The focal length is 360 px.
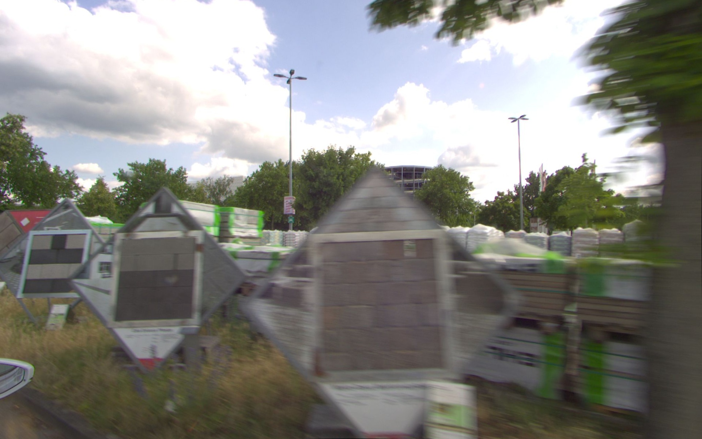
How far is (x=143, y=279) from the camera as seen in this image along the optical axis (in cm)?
360

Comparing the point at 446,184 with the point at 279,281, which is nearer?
the point at 279,281

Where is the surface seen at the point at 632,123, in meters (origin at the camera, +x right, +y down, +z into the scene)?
(1.45, -0.51, 1.85)

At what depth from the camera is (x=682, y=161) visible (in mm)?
1539

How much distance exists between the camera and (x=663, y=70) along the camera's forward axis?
153 centimetres

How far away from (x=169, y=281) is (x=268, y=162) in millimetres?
50699

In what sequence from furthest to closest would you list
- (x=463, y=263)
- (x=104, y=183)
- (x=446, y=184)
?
(x=446, y=184) → (x=104, y=183) → (x=463, y=263)

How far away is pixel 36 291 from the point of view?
488cm

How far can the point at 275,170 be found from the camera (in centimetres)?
5191

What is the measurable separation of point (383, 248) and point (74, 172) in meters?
70.1

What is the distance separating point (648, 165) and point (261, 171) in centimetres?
4906

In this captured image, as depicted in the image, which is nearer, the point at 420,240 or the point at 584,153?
the point at 420,240

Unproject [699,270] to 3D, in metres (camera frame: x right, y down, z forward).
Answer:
(1.43, 0.17, 1.48)

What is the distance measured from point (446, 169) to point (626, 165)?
60900mm

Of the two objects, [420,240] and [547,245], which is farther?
[547,245]

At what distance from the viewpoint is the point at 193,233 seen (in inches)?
144

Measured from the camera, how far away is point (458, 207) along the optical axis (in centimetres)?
6231

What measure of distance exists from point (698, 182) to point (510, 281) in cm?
176

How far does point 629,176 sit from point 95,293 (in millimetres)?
4375

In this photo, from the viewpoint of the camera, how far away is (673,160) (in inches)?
61.9

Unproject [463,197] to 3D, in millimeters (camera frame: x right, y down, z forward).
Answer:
(17976, -4439, 57571)

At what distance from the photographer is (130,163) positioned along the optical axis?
142ft

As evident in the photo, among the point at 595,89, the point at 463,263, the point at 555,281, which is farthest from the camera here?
the point at 555,281
